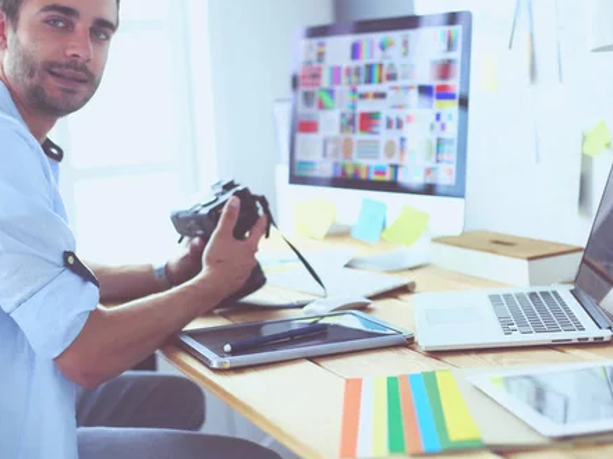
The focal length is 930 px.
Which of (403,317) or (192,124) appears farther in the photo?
(192,124)

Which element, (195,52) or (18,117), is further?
(195,52)

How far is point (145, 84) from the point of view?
2.76m

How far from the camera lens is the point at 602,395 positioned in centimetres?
100

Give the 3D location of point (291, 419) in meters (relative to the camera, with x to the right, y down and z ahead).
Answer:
(-0.02, 0.21, 1.04)

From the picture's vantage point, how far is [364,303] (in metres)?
1.56

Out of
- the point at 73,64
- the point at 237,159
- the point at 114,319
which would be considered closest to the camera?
the point at 114,319

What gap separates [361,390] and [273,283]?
0.70m

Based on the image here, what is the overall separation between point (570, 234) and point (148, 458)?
100 cm

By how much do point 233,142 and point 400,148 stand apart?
91 cm

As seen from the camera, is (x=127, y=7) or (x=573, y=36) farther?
(x=127, y=7)

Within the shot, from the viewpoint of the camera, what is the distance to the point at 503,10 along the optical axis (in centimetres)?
203

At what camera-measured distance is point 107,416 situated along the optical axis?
1.85 meters

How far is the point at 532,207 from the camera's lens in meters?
2.01

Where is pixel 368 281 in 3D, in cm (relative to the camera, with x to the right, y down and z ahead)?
(11, 10, 171)

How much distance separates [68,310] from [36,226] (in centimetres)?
12

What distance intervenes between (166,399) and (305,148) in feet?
2.00

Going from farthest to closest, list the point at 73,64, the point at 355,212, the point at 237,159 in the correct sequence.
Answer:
the point at 237,159
the point at 355,212
the point at 73,64

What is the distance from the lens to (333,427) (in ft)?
3.29

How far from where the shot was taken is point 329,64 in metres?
1.98

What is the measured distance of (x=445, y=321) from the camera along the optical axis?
1384 mm

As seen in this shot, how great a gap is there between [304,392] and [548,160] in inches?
40.1

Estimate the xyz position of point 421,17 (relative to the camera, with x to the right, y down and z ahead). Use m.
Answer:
(0.22, -0.41, 1.79)
